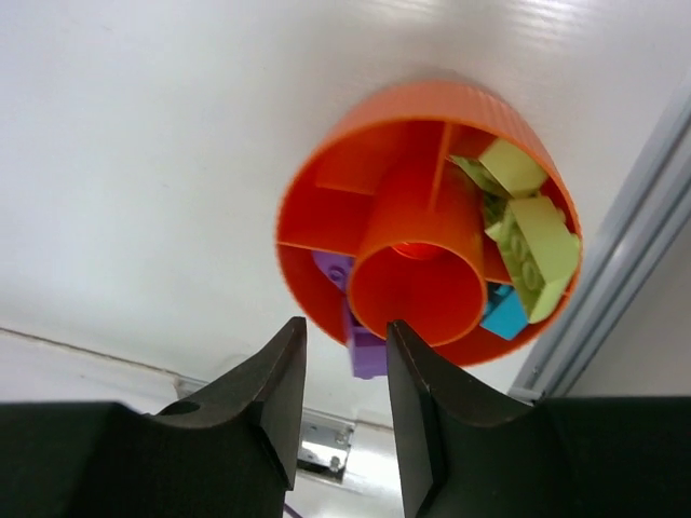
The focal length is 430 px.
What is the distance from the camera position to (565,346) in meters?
0.361

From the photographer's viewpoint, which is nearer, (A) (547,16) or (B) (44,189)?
(A) (547,16)

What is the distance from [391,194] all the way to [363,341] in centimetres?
7.7

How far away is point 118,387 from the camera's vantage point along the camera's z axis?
1.635 ft

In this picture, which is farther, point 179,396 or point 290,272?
point 179,396

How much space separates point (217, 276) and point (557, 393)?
0.334 metres

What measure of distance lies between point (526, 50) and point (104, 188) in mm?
320

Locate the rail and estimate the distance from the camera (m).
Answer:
(637, 216), 0.290 m

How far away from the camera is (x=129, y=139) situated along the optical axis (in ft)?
1.016

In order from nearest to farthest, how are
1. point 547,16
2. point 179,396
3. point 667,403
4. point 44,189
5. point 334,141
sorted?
point 667,403
point 334,141
point 547,16
point 44,189
point 179,396

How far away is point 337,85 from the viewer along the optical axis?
0.852 feet

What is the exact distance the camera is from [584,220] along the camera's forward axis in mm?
279

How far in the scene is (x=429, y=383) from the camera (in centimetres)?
8.7

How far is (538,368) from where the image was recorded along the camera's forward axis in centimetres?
38.1

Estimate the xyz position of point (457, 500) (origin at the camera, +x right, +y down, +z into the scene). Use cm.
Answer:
(1.5, 3.5, 6.3)

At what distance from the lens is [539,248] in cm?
17.8

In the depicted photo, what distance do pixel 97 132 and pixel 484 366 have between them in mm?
364

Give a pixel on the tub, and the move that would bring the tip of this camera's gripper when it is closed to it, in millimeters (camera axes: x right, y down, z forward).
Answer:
[454,99], offset (48, -95, 39)

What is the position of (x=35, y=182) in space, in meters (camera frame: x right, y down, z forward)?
(-0.266, -0.068, 0.351)
